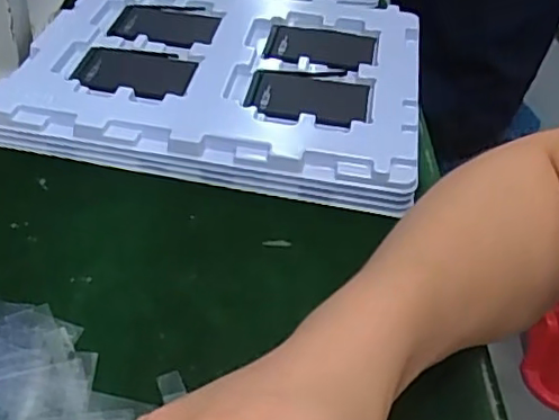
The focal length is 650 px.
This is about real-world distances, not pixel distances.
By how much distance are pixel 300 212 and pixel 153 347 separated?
0.419 ft

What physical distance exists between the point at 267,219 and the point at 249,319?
0.248 feet

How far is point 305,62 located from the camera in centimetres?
46.7

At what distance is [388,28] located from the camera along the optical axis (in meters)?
0.51

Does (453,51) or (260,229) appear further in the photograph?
(453,51)

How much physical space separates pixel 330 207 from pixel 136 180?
0.12 metres

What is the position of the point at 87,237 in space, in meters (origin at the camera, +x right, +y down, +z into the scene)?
(-0.110, 0.016, 0.370)

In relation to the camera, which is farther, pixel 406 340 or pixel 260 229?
pixel 260 229

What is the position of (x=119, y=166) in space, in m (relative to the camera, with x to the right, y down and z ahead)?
(-0.102, -0.028, 0.412)

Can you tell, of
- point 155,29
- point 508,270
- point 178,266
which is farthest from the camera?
point 155,29

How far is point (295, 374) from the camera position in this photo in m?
0.21

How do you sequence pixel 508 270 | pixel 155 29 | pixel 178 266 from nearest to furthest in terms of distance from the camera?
1. pixel 508 270
2. pixel 178 266
3. pixel 155 29

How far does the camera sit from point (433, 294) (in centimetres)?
26.0

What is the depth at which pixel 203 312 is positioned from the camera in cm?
34.0

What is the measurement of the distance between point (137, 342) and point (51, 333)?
43 millimetres

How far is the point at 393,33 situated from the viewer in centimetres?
51.0

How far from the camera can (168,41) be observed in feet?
1.58

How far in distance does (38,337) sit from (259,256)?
12.5 centimetres

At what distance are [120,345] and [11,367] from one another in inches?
2.03

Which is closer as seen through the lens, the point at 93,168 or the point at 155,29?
the point at 93,168

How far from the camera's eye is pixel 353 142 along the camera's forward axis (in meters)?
0.40

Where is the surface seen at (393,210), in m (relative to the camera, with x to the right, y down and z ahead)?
(0.067, 0.000, 0.398)

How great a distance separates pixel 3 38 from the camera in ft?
1.47
